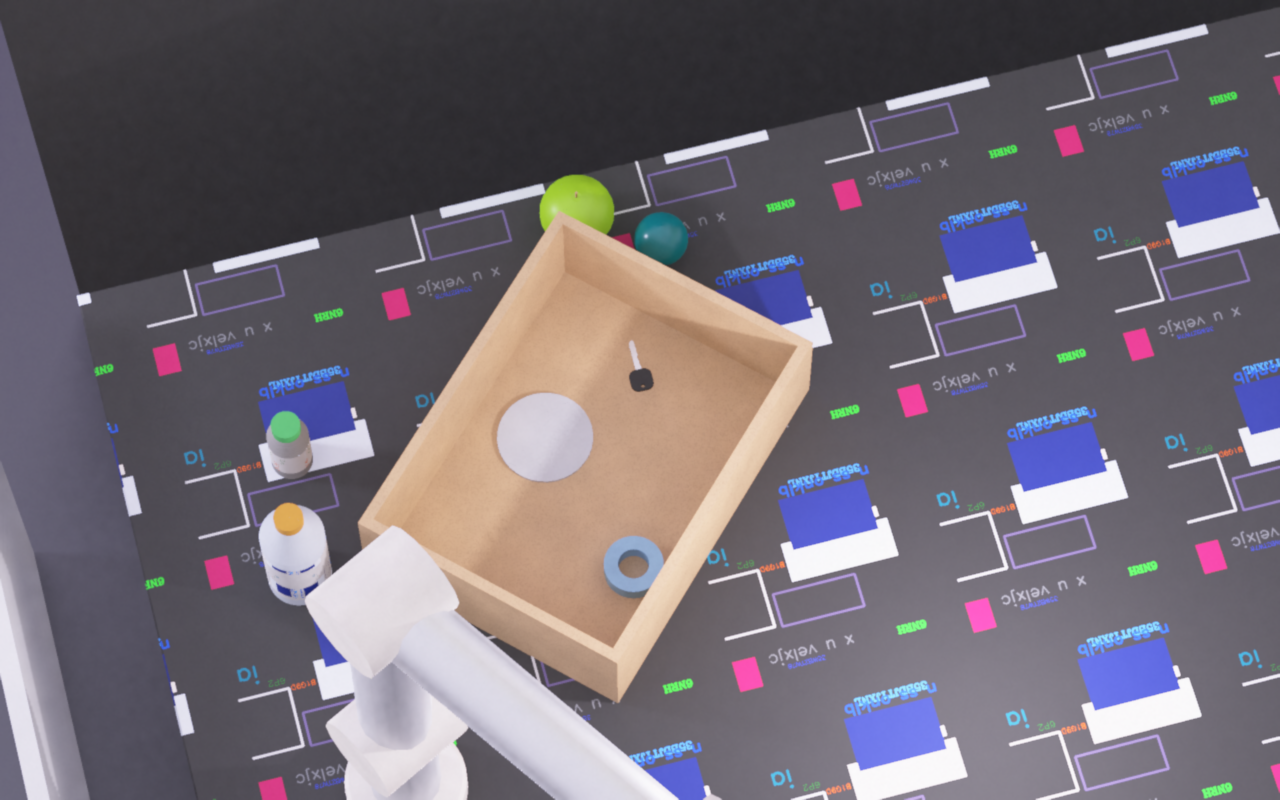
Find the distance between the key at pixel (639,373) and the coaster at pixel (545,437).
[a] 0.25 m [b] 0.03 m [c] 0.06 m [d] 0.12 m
[d] 0.12 m
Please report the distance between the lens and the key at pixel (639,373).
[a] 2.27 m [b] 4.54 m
[b] 4.54 m
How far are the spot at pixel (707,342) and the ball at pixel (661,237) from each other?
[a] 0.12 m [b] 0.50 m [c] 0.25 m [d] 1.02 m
[a] 0.12 m
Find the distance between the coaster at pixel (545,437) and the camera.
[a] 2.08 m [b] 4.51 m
[b] 4.51 m
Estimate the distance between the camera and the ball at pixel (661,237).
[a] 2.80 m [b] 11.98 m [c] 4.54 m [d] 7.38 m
[c] 4.54 m
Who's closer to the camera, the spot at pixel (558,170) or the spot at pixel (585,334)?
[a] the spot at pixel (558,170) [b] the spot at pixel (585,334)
[b] the spot at pixel (585,334)
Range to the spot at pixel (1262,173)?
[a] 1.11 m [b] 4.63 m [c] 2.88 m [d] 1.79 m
[b] 4.63 m
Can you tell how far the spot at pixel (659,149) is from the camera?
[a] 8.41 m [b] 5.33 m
[b] 5.33 m
